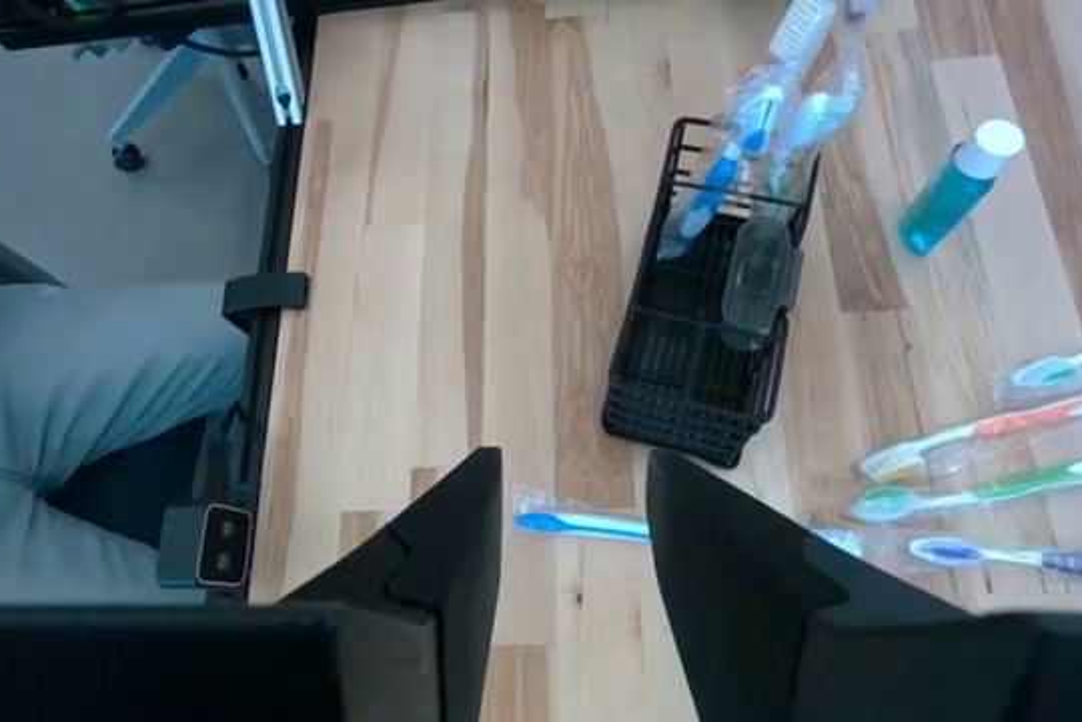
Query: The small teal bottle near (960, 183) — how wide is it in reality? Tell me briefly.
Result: To fit around the small teal bottle near (960, 183), the fingers should spread 1.0 in.
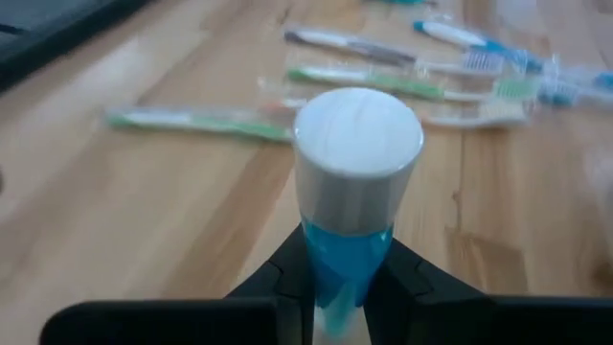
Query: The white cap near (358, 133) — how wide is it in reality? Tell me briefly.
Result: To fit around the white cap near (358, 133), the fingers should spread 0.7 in.
